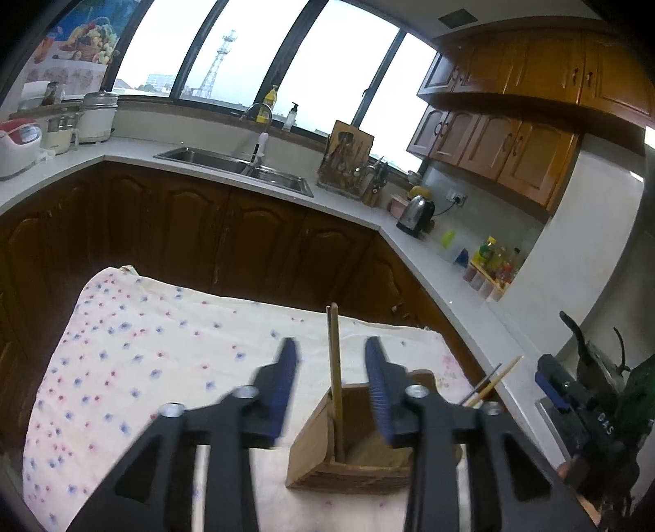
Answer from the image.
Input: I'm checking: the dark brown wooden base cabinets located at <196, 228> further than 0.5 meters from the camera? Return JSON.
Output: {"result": true}
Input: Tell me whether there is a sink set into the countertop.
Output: Yes, a metal sink is set into the counter below the windows.
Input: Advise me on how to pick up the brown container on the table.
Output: Grip the upright wooden handle firmly and lift slowly, keeping the container level so it doesn't tip.
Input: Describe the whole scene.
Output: This is a kitchen with a light countertop curving around brown wooden cabinets, a metal sink and a row of windows. In the foreground, a table with a floral-patterned white cloth holds a brown wooden container, with black gripper jaws in front of it. Appliances, bottles and other kitchen items sit along the counter.
